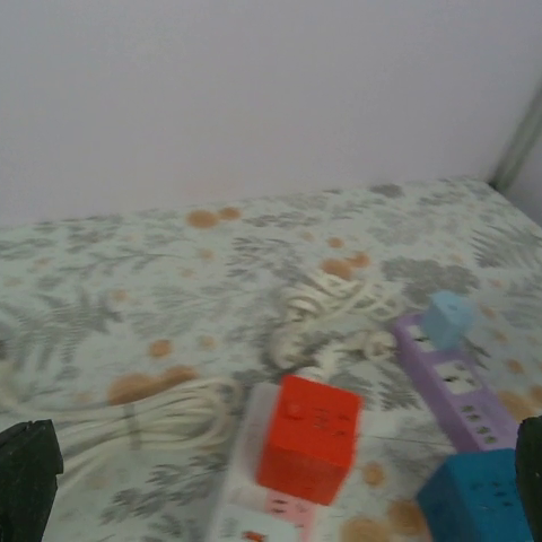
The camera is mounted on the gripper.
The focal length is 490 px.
### Sorting the purple power strip and the cube at pixel column 306, row 460 by pixel x in ascending order, which comes first, the purple power strip or the cube at pixel column 306, row 460?
the cube

### Which side edge of the image, left or right, would the purple power strip reach if pushed sideways along the longest route out?
left

